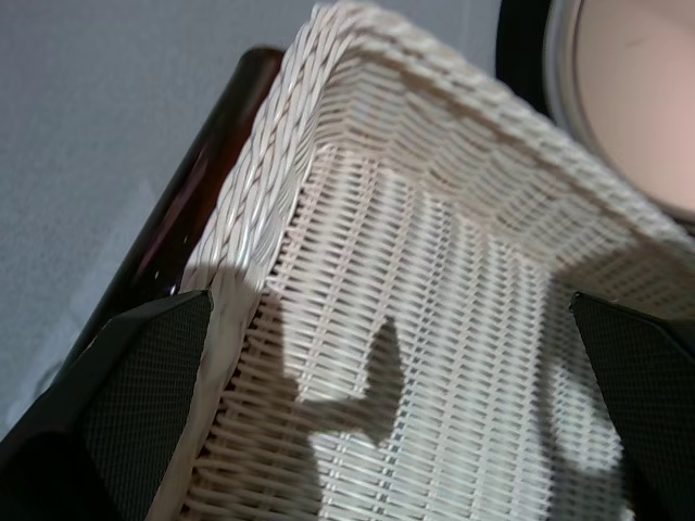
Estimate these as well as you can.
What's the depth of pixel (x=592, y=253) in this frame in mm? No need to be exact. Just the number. 230
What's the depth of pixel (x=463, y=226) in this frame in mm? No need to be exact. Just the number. 228
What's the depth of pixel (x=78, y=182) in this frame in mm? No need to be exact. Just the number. 481
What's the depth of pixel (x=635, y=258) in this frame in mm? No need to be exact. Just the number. 224
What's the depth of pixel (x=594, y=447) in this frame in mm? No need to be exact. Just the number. 231
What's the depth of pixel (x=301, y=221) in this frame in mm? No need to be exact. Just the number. 191
